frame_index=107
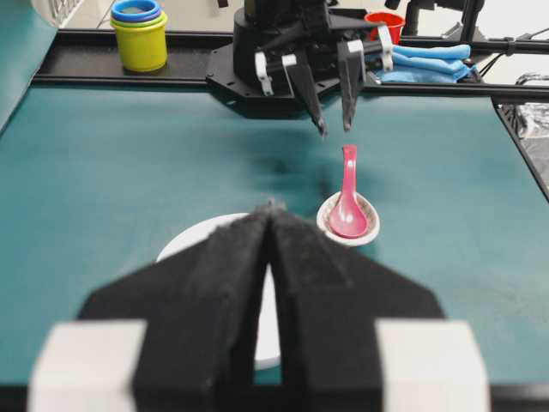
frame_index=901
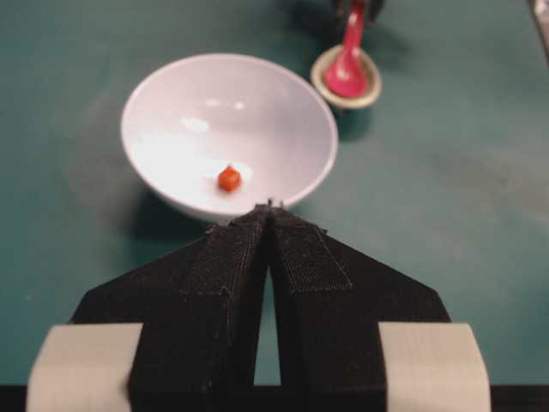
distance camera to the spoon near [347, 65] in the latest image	14.3 inches
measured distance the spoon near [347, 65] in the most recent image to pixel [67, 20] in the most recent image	8.0 inches
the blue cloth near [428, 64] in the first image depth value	23.2 inches
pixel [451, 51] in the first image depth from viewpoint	22.9 inches
